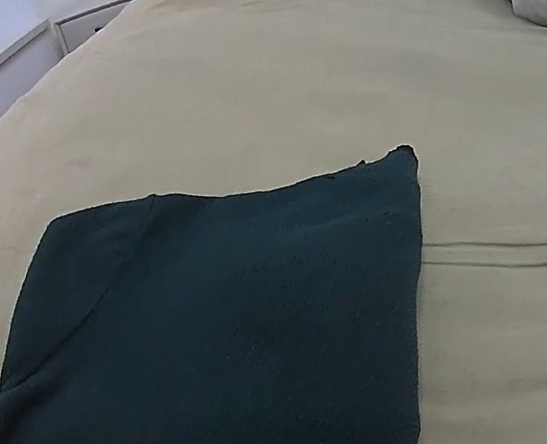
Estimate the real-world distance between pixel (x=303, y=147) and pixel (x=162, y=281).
Approximately 173 millimetres.

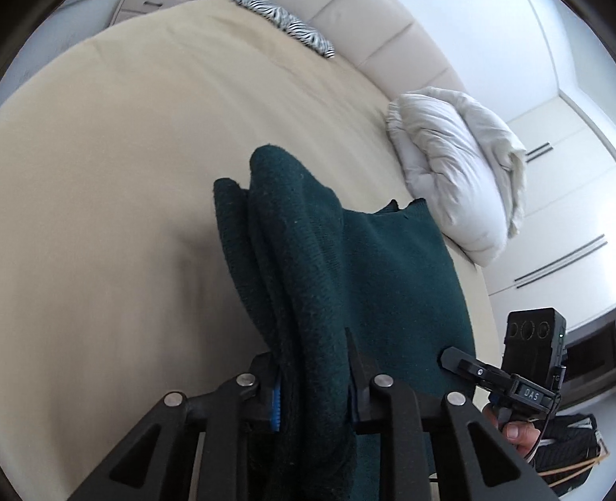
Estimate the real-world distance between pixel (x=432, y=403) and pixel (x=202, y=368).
Approximately 131 millimetres.

